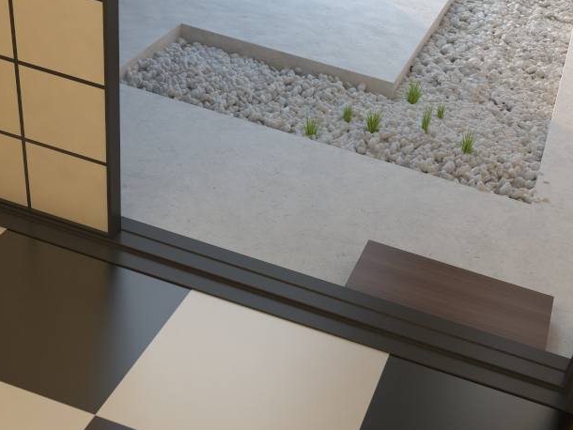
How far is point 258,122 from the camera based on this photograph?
12.9ft

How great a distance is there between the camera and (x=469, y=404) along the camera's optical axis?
7.77 feet

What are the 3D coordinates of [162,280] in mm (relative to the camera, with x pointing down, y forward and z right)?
(211, 2681, -398)

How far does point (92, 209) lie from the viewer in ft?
9.13

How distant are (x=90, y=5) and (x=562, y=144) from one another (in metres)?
2.61

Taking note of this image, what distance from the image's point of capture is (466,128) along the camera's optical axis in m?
4.19

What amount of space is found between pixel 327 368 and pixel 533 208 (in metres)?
1.59

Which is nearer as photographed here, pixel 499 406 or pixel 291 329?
pixel 499 406

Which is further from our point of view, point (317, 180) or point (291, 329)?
point (317, 180)

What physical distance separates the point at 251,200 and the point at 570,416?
1.55 metres

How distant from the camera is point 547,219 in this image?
3538mm

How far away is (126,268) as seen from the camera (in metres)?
2.71

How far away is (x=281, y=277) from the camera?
2756 mm

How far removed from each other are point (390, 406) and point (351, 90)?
233 cm

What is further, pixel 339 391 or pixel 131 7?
pixel 131 7

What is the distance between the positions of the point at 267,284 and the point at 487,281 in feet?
2.69

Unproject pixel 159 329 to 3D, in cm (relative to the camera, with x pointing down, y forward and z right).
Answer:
(34, 249, -38)

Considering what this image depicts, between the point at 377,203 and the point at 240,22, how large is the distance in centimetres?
173

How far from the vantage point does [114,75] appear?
251 centimetres

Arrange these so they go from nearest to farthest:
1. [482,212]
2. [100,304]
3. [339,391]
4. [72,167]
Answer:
[339,391] → [100,304] → [72,167] → [482,212]

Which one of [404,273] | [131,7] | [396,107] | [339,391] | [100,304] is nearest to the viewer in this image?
[339,391]

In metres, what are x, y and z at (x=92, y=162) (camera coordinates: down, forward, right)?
(-0.16, 2.68, -0.61)

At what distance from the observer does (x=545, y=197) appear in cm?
366
